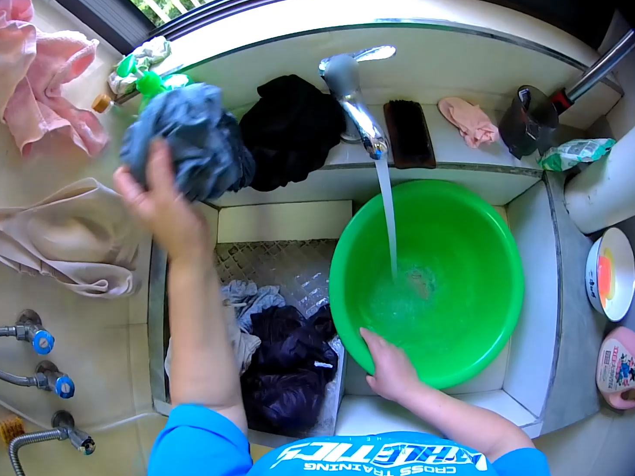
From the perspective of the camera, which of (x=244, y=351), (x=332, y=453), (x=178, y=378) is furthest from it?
(x=244, y=351)

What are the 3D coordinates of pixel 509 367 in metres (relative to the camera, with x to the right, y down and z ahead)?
(0.474, 0.294, 0.461)

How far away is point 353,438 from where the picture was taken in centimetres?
22.5

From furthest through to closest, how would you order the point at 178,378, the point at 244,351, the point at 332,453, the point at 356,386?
1. the point at 356,386
2. the point at 244,351
3. the point at 178,378
4. the point at 332,453

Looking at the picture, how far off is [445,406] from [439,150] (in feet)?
1.299

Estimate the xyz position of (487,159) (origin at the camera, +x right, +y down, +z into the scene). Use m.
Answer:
(0.296, -0.138, 0.378)

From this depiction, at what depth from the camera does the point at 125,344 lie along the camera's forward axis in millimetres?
369

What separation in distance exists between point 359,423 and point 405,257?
13.52 inches

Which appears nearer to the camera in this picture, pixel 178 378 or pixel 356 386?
pixel 178 378

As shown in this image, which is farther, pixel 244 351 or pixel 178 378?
pixel 244 351

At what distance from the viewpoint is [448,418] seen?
0.284m

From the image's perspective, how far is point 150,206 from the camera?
20.5 centimetres

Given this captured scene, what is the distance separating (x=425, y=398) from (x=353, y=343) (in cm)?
15.9

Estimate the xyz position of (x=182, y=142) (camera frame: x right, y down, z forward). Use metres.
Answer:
(-0.115, -0.085, 0.199)

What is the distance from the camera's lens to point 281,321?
0.432m

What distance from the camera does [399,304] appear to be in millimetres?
538

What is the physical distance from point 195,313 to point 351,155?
1.099 ft

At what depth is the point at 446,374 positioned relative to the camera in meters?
0.470

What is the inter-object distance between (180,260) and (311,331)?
9.73 inches

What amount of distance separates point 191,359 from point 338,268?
0.283 m

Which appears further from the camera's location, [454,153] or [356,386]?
[356,386]

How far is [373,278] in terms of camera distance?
1.812 ft

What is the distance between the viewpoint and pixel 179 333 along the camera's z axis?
0.235m
